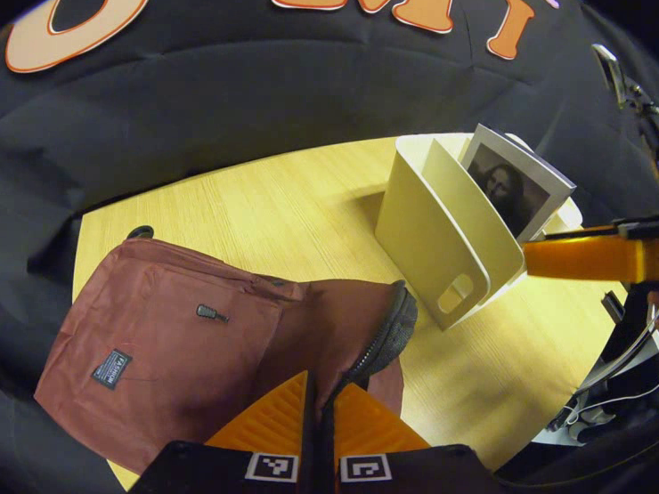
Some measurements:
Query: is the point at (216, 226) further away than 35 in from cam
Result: No.
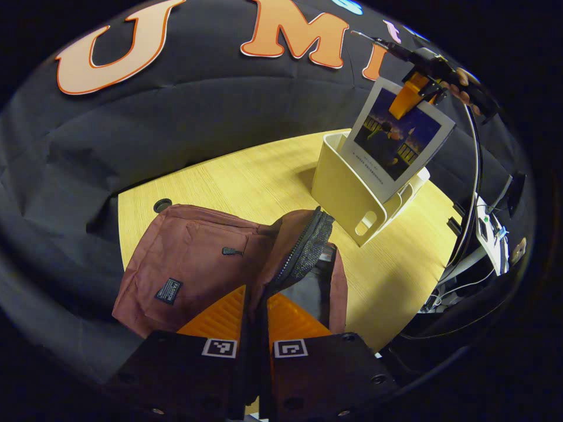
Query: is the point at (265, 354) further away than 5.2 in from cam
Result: No.
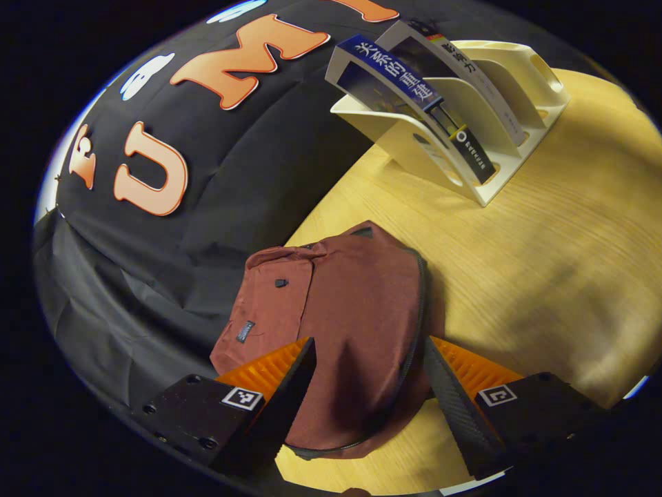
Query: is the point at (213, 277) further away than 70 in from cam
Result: No.
